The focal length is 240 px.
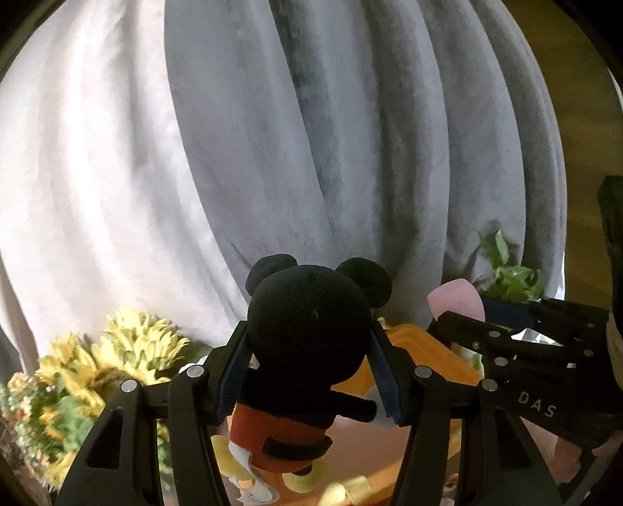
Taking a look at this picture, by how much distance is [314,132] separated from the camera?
0.242 meters

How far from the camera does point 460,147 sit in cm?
29.8

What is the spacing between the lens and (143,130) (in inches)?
7.67

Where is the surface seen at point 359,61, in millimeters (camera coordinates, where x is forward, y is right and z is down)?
(241, 72, -287)

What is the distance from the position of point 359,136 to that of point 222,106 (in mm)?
170

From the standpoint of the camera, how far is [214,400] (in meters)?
0.062

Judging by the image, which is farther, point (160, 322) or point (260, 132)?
point (160, 322)

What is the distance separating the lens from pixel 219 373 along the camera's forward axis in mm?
72

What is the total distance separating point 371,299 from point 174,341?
20.2 centimetres

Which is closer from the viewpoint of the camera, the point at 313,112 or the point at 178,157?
the point at 313,112

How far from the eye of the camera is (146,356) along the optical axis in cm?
17.6

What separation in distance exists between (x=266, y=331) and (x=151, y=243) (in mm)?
194

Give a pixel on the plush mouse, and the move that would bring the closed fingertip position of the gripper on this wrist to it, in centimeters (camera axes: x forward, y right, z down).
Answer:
(308, 331), offset (-3.6, 0.0, -0.8)

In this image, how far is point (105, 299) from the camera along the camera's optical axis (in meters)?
0.227

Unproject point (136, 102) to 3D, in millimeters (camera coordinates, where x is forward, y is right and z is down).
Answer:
(174, -200, -187)

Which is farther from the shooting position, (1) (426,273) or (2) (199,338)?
(1) (426,273)

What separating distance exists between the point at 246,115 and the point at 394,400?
0.261 meters

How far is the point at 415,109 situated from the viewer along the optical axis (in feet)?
0.749
